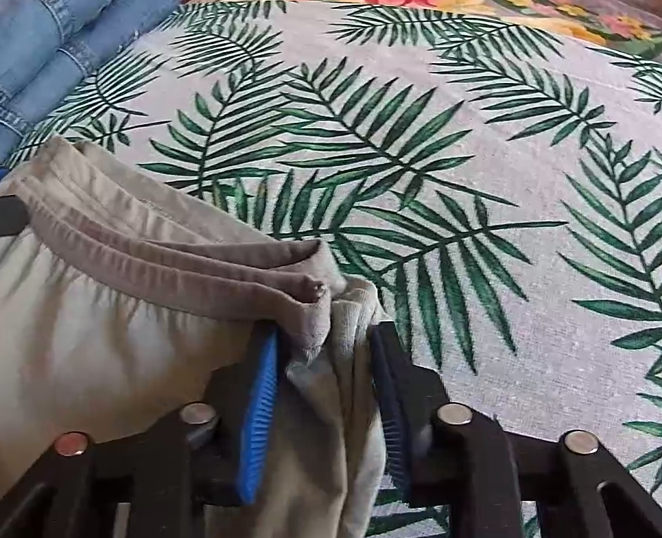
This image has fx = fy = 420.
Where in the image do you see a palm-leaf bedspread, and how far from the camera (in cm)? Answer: 534,206, 17 cm
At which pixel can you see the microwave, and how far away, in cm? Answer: I can't find the microwave in this picture.
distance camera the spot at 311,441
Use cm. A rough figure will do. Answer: 12 cm
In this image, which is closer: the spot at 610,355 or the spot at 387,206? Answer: The spot at 610,355
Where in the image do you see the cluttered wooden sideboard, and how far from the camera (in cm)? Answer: This photo doesn't show any cluttered wooden sideboard.
